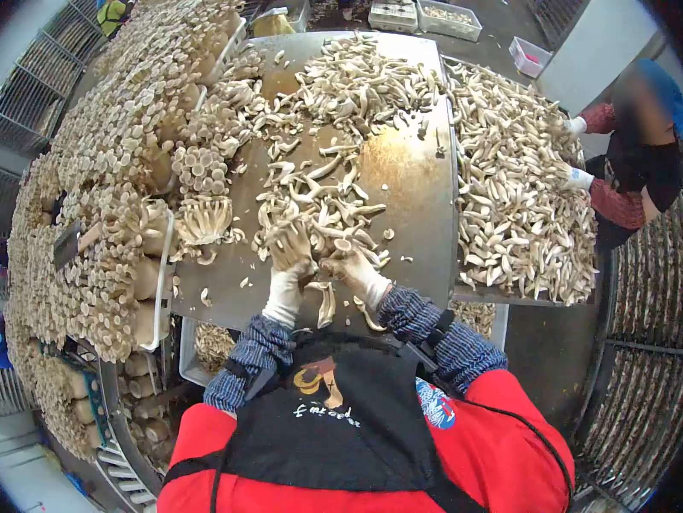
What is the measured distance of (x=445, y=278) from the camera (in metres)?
0.662

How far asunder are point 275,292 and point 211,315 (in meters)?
0.361

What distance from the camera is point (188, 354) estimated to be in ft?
4.385

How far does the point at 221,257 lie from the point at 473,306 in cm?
122.1

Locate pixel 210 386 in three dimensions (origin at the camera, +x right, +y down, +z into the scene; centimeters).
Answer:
(-22.4, 22.6, 37.1)

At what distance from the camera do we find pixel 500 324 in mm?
1209

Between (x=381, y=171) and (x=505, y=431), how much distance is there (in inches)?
26.78

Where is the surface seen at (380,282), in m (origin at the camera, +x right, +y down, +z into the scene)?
(0.066, 0.045, 0.440)

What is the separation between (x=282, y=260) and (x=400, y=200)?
0.388 metres

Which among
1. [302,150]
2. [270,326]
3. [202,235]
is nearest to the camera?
[270,326]

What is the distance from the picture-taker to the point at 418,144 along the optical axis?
2.349ft

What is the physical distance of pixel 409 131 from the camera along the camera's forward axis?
72.2cm

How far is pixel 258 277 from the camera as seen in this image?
0.701 m

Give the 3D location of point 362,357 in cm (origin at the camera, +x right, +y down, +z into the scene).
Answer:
(3.5, 16.3, 40.0)

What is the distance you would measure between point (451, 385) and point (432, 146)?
2.166 ft

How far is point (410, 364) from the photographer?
36.1 centimetres

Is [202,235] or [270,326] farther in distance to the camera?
[202,235]

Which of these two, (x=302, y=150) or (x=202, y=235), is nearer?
(x=202, y=235)

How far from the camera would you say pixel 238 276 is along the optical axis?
704 mm

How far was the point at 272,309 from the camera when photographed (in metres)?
0.456

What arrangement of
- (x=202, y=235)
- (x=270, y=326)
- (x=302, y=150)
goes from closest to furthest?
(x=270, y=326)
(x=202, y=235)
(x=302, y=150)

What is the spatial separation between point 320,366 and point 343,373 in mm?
51
